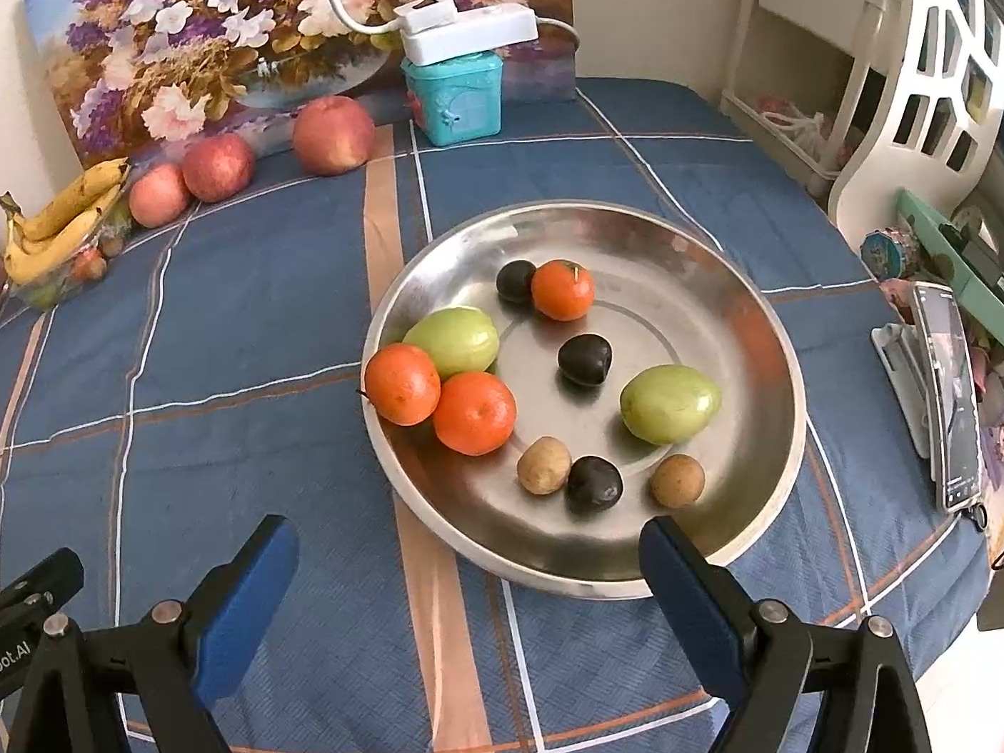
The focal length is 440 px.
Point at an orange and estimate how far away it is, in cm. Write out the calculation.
Pixel: (473, 421)
Edges: (462, 454), (489, 374)
Size in the image = √((489 − 462)² + (454 − 374)²) = 84 px
True size ≈ 3.9 cm
Distance = focal length × true size ÷ size in the image = 440 × 3.9 ÷ 84 = 20.4 cm
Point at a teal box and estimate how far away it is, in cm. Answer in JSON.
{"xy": [453, 96], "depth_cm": 31.6}
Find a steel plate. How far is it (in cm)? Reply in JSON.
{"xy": [672, 301], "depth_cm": 25.1}
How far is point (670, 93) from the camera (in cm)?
41.7
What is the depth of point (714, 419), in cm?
21.3
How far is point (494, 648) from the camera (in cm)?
17.2
